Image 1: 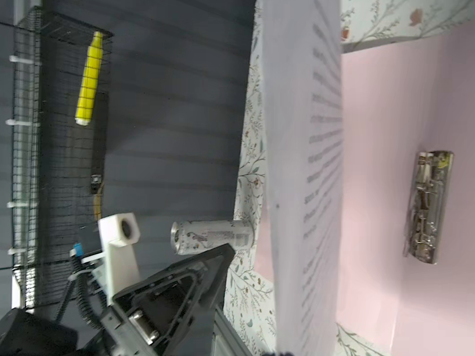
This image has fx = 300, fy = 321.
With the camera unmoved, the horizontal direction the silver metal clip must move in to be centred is left.
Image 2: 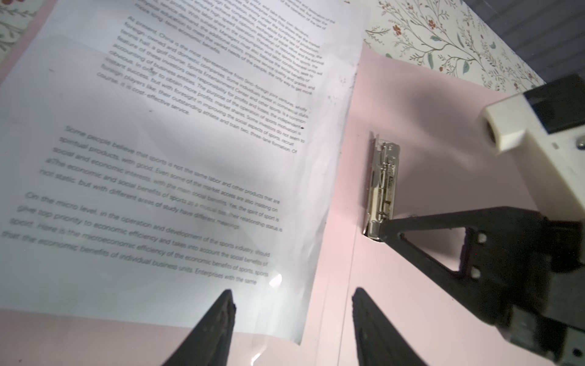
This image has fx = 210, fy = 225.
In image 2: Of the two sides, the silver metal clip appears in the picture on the right.
